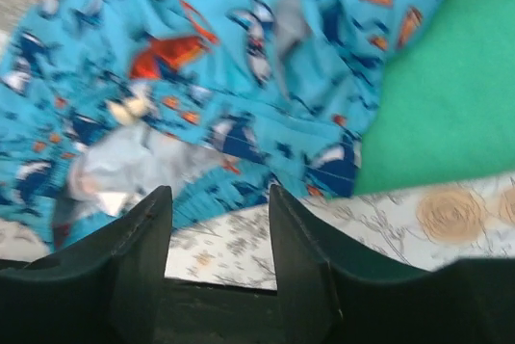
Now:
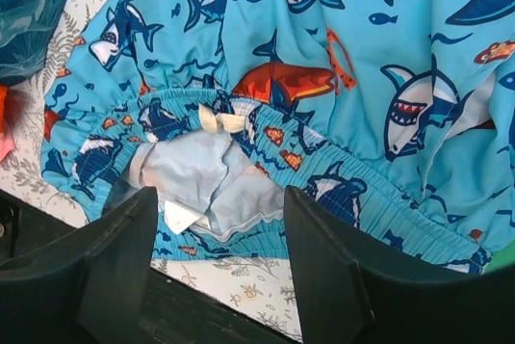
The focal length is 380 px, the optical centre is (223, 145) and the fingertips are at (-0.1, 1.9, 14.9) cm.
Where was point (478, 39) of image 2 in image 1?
out of view
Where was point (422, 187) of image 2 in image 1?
[283, 95]
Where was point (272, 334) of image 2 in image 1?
[234, 292]
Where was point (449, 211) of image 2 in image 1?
[308, 106]
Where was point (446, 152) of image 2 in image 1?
[293, 65]
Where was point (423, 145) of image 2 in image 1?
[270, 62]
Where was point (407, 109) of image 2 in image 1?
[260, 43]
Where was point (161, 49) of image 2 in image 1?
[62, 62]
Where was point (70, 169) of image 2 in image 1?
[13, 196]
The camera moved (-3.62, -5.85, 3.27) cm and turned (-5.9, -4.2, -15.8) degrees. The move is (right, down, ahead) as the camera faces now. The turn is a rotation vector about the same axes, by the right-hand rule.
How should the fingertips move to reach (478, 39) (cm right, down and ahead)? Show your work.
Same point in image 1: out of view, so can't triangulate
Depth ≈ 15.1 cm
Right of the camera ≈ 10.3 cm
Down from the camera ≈ -4.3 cm
Offset = (right, down, depth) - fingertips = (10.3, -4.3, 15.1) - (-0.1, 1.9, 14.9) = (10.4, -6.2, 0.2) cm
If I closed now, would that point be between the fingertips? no
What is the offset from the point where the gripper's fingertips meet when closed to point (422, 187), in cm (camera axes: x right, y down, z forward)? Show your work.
Same point in image 1: (283, 95)
Lens distortion: small
With the camera's turn undone = (283, 95) rotated by (5.9, 4.2, 15.8) degrees = (330, 77)
Shift in y = 77 - 187 = -110 px
Pixels from centre = 77 - 145 = -68 px
Depth = (focal length * move down - pixels from centre * move ahead) / shift = (380 * (-5.85) - (-68) * 3.27) / (-110) = (-2223 - (-222.36)) / (-110) = -2000.64 / (-110) = 18.2 cm
Right of the camera = (x - centre x) * depth / focal length = (422 - 223) * 18.2 / 380 = 9.5 cm
Down from the camera = (y - centre y) * depth / focal length = (187 - 145) * 18.2 / 380 = 2.0 cm
Offset = (right, down, depth) - fingertips = (9.5, 2.0, 18.2) - (-0.1, 1.9, 14.9) = (9.6, 0.1, 3.3) cm
If I closed now, would that point be between the fingertips? no
